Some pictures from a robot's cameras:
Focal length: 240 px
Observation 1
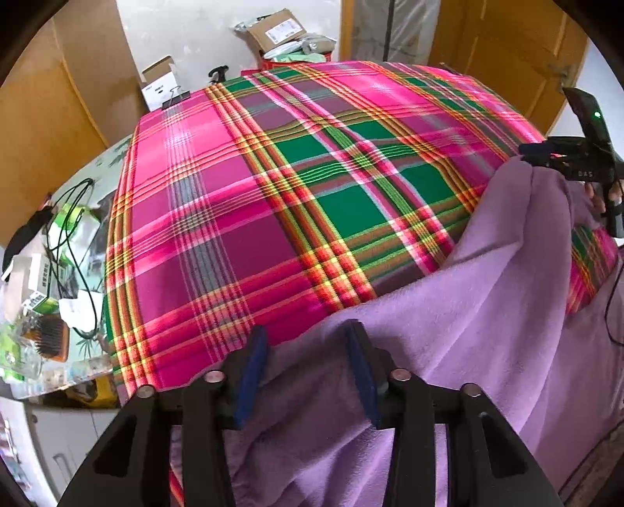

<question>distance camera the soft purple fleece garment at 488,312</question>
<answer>11.9 centimetres</answer>
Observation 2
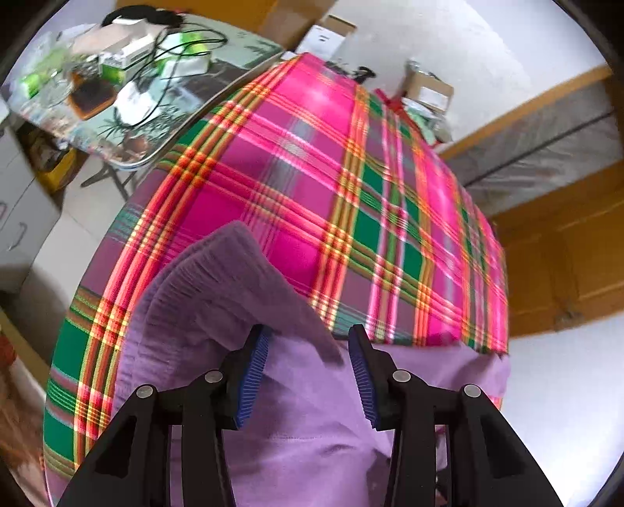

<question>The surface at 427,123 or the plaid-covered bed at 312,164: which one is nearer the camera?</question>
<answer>the plaid-covered bed at 312,164</answer>
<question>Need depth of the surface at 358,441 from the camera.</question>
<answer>16.0 centimetres</answer>
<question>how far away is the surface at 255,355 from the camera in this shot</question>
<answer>9.3 centimetres</answer>
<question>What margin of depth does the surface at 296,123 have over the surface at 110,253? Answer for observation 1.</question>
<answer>5.8 centimetres</answer>
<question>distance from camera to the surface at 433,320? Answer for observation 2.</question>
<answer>27.3 centimetres</answer>
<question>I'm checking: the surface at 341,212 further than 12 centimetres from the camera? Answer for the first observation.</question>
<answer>yes</answer>
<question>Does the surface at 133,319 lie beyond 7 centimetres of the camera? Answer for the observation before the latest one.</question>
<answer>yes</answer>
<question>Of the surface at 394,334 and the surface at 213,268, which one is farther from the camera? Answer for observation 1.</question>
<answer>the surface at 213,268</answer>
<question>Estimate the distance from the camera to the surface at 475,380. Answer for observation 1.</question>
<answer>10.3 centimetres</answer>
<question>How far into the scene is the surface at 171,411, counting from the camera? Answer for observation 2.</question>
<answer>6.0 centimetres</answer>
